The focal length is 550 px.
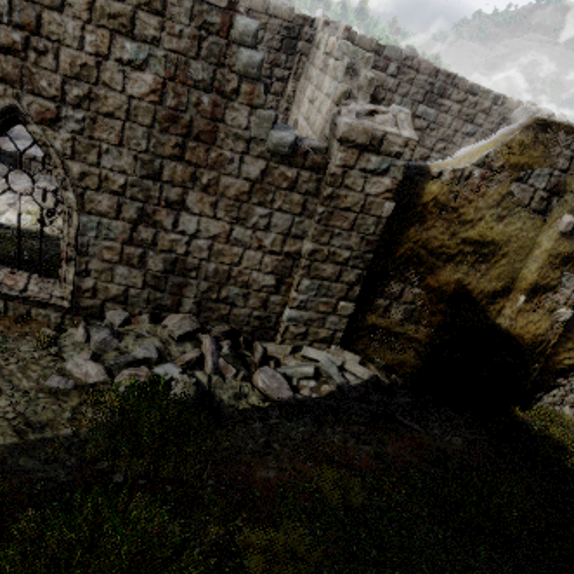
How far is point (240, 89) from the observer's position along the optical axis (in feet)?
32.0

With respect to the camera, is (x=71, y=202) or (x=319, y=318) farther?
(x=319, y=318)

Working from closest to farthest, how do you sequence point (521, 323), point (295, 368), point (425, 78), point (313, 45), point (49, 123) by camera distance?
point (49, 123)
point (295, 368)
point (521, 323)
point (313, 45)
point (425, 78)

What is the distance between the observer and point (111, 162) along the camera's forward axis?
10098mm

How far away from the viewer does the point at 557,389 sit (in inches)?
516

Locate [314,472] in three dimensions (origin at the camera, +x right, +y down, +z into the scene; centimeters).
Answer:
(46, 301, 860)

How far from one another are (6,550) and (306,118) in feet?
42.6

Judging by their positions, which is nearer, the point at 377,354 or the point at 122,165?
the point at 122,165

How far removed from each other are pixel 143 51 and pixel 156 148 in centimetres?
143

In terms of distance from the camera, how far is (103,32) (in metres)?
9.36

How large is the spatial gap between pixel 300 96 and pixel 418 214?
846 centimetres

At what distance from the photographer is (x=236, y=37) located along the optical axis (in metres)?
9.40

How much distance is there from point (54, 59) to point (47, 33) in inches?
13.5

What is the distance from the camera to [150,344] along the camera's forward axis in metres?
10.0

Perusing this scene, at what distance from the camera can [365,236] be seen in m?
10.7

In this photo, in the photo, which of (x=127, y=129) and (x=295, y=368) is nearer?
(x=127, y=129)

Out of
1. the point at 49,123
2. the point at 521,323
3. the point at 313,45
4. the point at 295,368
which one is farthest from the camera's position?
the point at 313,45

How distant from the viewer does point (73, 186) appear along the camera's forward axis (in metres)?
10.2

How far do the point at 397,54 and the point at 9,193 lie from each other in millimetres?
12698

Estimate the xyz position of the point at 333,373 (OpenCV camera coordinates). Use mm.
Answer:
(964, 1793, 11043)

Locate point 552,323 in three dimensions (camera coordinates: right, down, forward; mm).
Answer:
(5856, 833, 11875)

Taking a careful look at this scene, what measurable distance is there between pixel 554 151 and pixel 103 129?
26.4ft

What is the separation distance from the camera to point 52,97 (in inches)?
381
